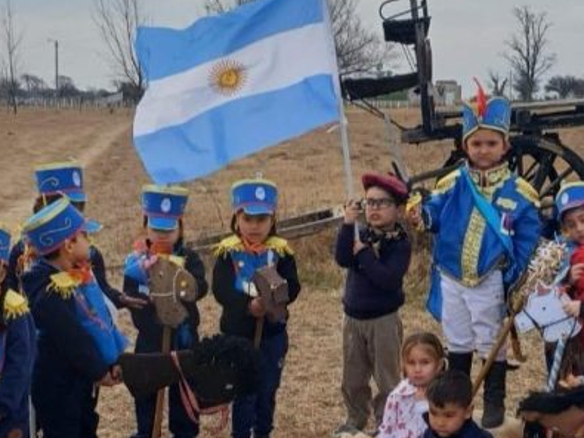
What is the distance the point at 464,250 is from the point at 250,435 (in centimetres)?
142

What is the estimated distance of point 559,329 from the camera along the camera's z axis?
177 inches

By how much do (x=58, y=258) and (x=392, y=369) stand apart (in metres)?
1.75

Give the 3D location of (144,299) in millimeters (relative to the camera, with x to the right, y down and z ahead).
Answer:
(-696, 380, 4891)

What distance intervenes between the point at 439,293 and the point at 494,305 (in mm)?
316

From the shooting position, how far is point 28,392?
423cm

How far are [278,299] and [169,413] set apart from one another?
0.91 metres

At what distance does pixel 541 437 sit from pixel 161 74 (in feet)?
11.0

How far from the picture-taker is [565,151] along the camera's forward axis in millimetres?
9360

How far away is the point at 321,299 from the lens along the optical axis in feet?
29.2

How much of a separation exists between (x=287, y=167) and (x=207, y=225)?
966cm

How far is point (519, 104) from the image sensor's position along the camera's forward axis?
35.4ft

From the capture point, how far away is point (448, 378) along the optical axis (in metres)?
4.19

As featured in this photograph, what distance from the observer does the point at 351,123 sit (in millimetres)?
42271

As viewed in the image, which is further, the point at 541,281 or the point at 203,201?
the point at 203,201

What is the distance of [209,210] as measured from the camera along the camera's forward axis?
15.4m

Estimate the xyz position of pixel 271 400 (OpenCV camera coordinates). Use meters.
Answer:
(-0.10, 0.90, 5.16)

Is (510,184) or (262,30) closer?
(510,184)

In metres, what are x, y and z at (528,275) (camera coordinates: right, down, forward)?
(1.07, 0.26, 4.66)

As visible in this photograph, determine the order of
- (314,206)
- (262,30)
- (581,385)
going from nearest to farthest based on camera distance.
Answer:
(581,385), (262,30), (314,206)

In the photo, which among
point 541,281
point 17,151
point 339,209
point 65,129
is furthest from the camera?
point 65,129

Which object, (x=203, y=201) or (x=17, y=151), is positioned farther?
(x=17, y=151)

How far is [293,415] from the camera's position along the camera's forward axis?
6.00 meters
